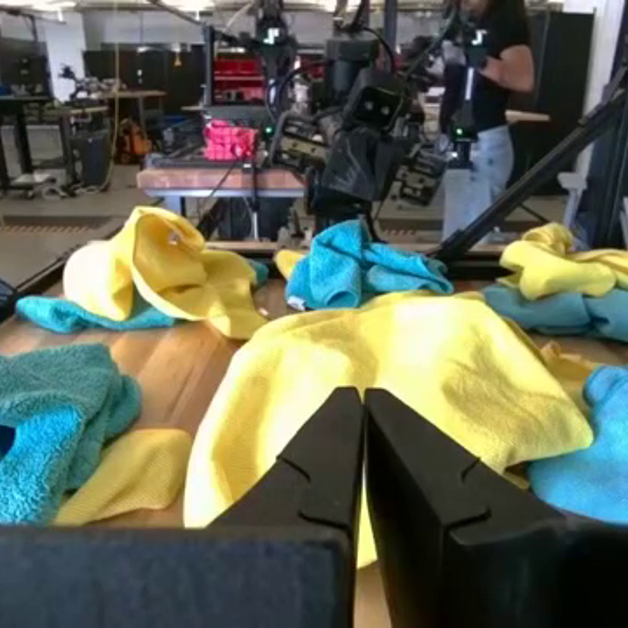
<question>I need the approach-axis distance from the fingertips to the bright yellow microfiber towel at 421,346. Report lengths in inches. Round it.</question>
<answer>10</answer>
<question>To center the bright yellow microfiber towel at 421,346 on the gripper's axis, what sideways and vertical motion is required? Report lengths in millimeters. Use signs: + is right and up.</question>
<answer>(58, -86)</answer>
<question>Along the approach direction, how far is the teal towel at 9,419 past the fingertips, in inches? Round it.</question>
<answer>6</answer>
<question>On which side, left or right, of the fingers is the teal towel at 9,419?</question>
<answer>left</answer>
